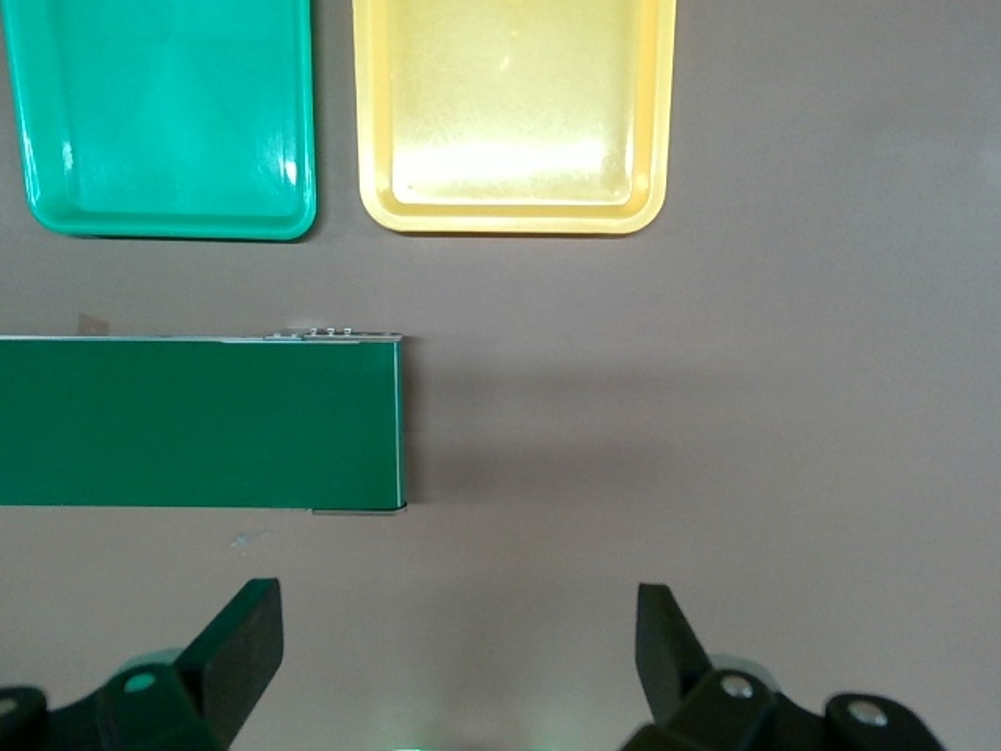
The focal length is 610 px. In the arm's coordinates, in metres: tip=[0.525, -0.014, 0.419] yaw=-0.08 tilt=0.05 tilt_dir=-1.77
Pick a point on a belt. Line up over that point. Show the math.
Belt: pixel (196, 423)
Where the gripper would land: (491, 367)
Gap right in the image: about -0.253 m
Gap up in the image: about -0.036 m
Image right, in the arm's axes = (cos(yaw), sin(yaw)) = (cos(-0.08), sin(-0.08)) = (0.997, -0.080)
Image up, in the arm's axes = (-sin(yaw), cos(yaw)) = (0.080, 0.997)
Move = gap right * image right + gap up * image up = -0.253 * (0.997, -0.080) + (-0.036) * (0.080, 0.997) = (-0.255, -0.016) m
Target = tip + move = (0.525, -0.014) + (-0.255, -0.016) = (0.270, -0.030) m
Length of the move = sqrt((-0.255)^2 + (-0.016)^2) = 0.256 m
Lined up to begin with (within 0.02 m)? 0.256 >= 0.02, so no
